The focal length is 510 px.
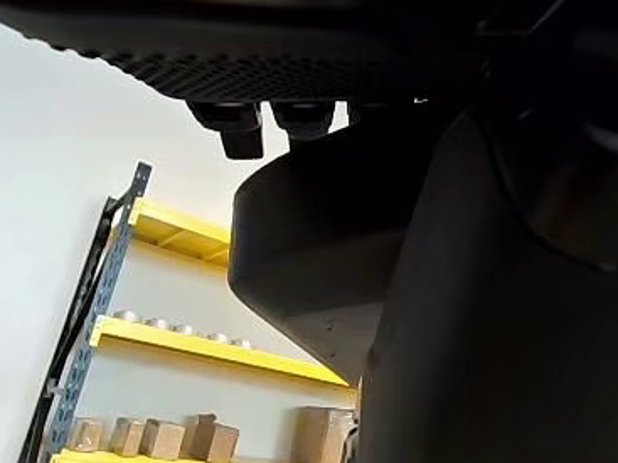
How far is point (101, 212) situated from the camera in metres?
1.890

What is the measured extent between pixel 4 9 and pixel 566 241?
0.075 metres

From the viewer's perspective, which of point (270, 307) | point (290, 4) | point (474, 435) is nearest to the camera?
point (290, 4)

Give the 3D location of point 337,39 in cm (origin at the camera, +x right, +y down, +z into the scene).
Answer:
(0.3, -2.3, 6.2)

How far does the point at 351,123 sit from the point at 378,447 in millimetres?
69

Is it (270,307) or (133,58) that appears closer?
(133,58)

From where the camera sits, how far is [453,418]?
0.079 m

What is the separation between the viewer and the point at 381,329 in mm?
96

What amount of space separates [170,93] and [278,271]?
0.202 ft

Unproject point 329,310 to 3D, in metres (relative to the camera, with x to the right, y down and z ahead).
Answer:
(0.005, 0.022, 0.138)

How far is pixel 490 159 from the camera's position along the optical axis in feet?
0.214

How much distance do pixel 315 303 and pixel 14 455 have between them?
74.75 inches

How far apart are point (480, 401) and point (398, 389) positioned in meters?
0.016

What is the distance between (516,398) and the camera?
0.074 meters

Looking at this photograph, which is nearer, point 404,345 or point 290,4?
point 290,4

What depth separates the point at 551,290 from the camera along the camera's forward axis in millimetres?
65

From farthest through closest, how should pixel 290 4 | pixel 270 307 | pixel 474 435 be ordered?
1. pixel 270 307
2. pixel 474 435
3. pixel 290 4

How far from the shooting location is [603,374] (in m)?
0.069

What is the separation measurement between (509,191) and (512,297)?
0.58 inches

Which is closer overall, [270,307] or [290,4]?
[290,4]

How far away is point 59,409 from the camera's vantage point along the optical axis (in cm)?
145.0

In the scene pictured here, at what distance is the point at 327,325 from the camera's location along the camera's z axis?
0.144 meters

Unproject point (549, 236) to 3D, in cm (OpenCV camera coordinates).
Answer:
(3.0, 0.1, 6.1)
